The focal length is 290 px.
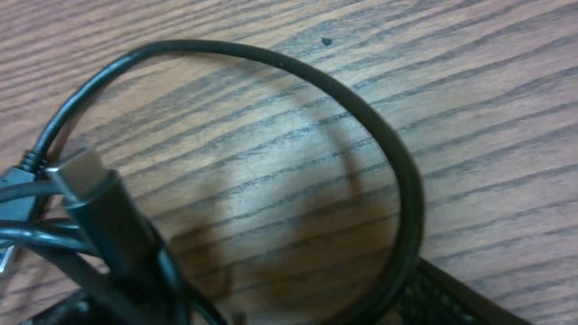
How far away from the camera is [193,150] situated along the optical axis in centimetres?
11.2

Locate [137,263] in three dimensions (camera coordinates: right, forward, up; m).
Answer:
(-0.038, 0.075, -0.026)

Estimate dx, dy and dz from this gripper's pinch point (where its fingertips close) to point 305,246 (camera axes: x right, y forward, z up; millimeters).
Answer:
(7, 8, 5)

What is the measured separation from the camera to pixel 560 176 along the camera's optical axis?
94mm

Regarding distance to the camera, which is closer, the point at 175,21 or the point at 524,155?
the point at 524,155

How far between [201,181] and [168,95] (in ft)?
0.12

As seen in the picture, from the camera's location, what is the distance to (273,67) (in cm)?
11.2

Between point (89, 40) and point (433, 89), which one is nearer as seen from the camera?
point (433, 89)

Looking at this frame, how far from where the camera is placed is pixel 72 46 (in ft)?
0.41

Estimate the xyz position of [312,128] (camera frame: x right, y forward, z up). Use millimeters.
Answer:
(9, 107, 12)

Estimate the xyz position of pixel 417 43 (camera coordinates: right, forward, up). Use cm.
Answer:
(4.7, 10.5, 4.2)

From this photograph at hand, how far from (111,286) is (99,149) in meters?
0.07

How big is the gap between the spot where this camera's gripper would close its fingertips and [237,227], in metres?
0.02

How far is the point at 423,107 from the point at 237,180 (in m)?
0.07

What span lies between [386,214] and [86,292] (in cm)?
8.8

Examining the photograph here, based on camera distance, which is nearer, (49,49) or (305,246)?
(305,246)

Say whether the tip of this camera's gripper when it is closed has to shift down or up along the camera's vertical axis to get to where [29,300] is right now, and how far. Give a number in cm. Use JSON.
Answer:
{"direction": "down", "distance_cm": 2.0}

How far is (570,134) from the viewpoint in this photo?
0.10 meters

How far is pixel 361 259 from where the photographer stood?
10.0 cm

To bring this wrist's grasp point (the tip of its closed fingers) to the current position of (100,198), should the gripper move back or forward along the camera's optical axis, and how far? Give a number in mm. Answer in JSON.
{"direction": "back", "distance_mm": 29}

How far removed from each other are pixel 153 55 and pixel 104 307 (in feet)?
0.31

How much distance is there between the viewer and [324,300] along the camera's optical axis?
100 millimetres

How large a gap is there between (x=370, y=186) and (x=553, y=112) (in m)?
0.07

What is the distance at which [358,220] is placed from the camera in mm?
102

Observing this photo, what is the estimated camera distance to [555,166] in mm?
95
